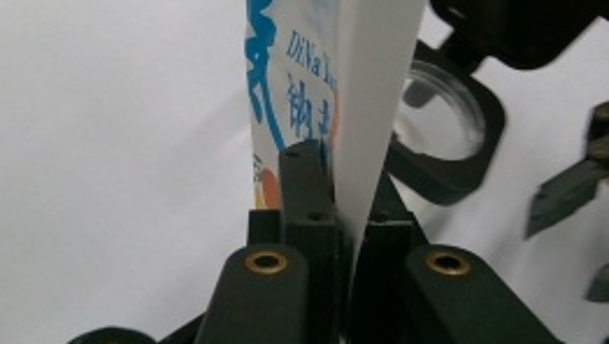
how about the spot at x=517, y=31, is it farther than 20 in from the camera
nope
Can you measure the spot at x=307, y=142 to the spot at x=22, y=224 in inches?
6.8 in
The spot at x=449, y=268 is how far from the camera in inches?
3.0 in
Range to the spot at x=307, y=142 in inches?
4.6 in
